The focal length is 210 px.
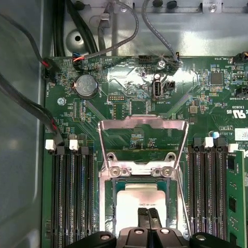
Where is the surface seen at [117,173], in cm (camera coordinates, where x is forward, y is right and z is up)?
(18.0, -0.5, -4.4)

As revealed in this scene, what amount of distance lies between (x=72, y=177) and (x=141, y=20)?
17.2 cm

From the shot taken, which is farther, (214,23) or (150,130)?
(214,23)

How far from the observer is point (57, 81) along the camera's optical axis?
0.20m

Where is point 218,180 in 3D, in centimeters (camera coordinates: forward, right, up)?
(17.8, 8.5, -5.1)

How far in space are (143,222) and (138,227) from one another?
0.01 metres

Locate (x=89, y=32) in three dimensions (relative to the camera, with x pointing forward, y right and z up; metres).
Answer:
(0.214, -0.036, 0.095)

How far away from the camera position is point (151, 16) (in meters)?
0.21

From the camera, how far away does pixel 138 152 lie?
188 mm

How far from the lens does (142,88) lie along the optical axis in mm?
193

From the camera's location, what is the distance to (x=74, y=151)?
7.07 inches

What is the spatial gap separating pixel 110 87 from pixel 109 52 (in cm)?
4.0

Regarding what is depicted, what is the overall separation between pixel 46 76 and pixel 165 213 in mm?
161

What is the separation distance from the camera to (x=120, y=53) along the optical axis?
0.684 feet

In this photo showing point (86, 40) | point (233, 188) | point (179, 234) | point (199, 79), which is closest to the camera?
point (179, 234)

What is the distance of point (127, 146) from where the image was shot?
189mm

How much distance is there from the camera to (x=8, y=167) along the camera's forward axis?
145mm

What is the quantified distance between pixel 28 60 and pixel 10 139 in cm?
6.8

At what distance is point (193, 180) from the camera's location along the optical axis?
18.1 centimetres

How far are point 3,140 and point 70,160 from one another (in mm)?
60

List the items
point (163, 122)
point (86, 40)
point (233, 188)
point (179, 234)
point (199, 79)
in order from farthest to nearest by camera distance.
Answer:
point (86, 40), point (199, 79), point (233, 188), point (163, 122), point (179, 234)

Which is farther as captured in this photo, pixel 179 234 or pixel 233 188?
pixel 233 188

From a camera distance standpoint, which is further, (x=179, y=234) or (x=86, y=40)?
(x=86, y=40)
